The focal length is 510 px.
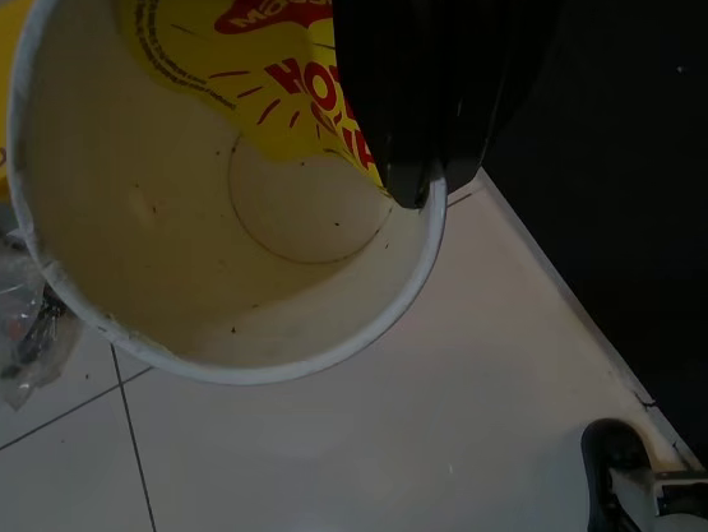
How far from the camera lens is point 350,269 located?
0.158m

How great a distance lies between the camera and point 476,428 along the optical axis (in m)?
0.576

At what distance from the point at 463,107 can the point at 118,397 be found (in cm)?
68.7

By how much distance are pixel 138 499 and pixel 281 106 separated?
627 mm

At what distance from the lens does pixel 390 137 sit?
76 millimetres

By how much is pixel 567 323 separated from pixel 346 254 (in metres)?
0.494

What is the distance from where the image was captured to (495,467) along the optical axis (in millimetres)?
561

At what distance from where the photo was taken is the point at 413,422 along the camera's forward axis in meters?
0.590

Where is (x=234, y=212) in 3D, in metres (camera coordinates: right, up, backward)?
(-0.039, 0.018, -0.168)

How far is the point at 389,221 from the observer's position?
154 mm

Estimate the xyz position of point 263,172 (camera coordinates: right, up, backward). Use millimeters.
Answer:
(-30, 31, -169)

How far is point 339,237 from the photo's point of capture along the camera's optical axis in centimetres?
17.1

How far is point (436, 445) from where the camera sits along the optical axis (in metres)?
0.579

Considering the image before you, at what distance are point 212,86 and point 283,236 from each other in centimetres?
5.6

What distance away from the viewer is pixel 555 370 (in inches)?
22.72

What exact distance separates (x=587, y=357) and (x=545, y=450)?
0.117 metres

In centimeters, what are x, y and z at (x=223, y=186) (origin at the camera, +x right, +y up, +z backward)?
(-4.2, 2.6, -16.5)

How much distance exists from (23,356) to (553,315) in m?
0.653
